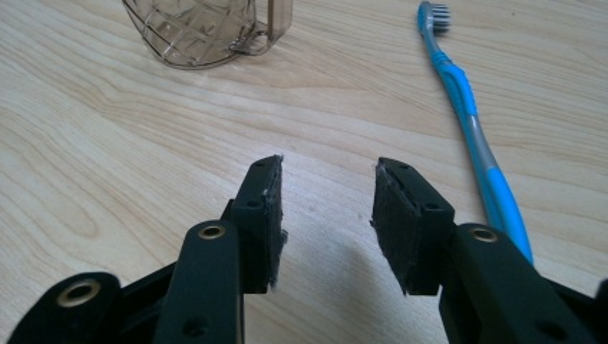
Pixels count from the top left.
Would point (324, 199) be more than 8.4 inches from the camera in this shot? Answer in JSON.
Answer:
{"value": false}
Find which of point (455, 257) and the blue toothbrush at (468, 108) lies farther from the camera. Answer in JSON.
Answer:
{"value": "blue toothbrush at (468, 108)"}
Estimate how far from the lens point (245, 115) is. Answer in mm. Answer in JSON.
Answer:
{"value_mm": 163}
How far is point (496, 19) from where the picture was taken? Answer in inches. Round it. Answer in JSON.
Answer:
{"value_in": 8}
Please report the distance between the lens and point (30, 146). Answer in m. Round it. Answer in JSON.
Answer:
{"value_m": 0.16}
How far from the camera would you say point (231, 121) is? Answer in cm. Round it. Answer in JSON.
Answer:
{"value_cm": 16}
